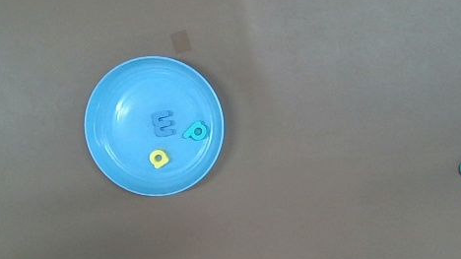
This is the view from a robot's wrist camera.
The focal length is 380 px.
Edge to edge, how wide is the blue plate in meters? Leave out the unit.

0.195

